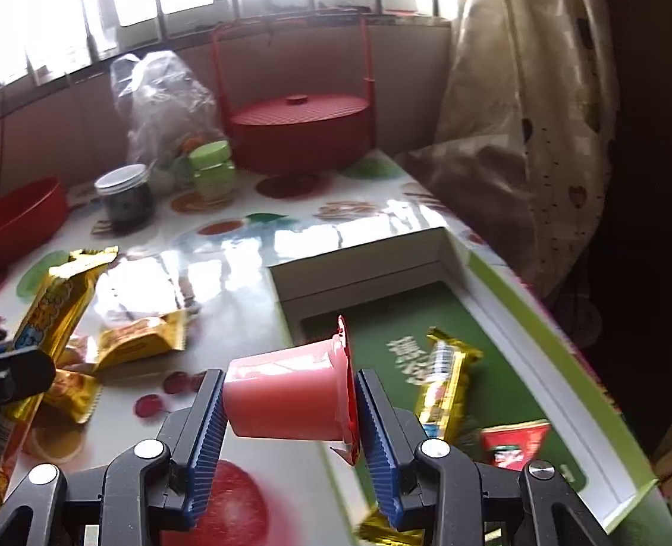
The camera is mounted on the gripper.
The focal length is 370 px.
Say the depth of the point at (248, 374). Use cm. about 11 cm
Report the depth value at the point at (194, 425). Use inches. about 3 in
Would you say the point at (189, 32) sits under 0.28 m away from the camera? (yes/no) no
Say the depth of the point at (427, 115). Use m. about 0.72 m
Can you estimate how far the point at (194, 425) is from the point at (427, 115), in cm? about 78 cm
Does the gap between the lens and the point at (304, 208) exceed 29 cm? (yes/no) yes
